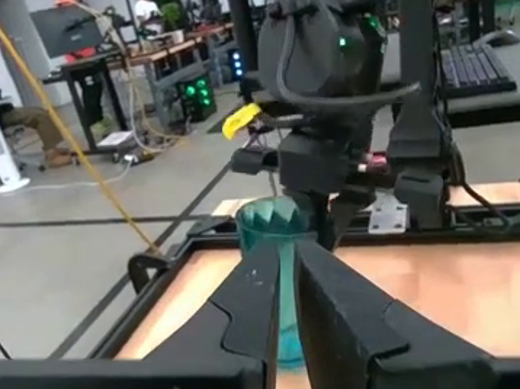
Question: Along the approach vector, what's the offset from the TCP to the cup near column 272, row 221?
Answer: It's 0.313 m.

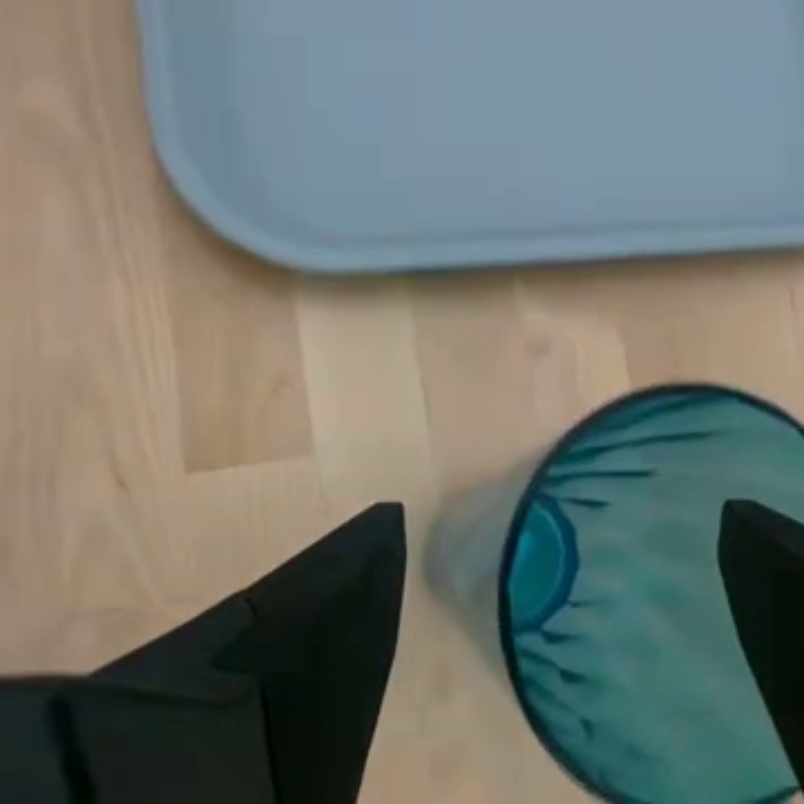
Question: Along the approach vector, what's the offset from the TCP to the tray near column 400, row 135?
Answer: It's 0.227 m.

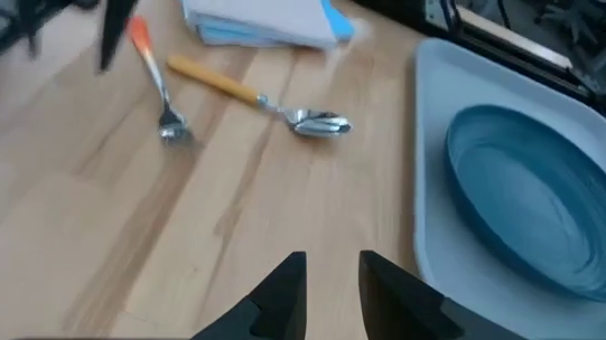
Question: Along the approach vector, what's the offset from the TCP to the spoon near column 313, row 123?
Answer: It's 0.252 m.

